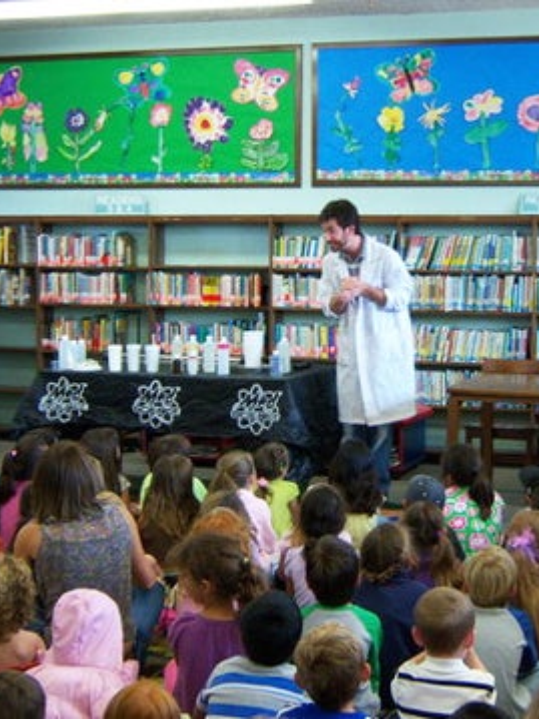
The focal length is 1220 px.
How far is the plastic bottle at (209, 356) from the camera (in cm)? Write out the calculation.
Endpoints: (208, 334), (208, 373)
Real size ≈ 23.2 cm
Size in pixels = 373 - 334 = 39 px
Distance from the camera = focal length · real size / size in pixels = 1220 · 23.2 / 39 = 725.7 cm
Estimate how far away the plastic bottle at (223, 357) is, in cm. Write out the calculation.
Endpoints: (223, 338), (223, 375)
Real size ≈ 21.6 cm
Size in pixels = 375 - 338 = 37 px
Distance from the camera = focal length · real size / size in pixels = 1220 · 21.6 / 37 = 712.2 cm
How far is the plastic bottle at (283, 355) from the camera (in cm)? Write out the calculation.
Endpoints: (283, 336), (283, 375)
Real size ≈ 23.0 cm
Size in pixels = 375 - 336 = 39 px
Distance from the camera = focal length · real size / size in pixels = 1220 · 23.0 / 39 = 719.5 cm
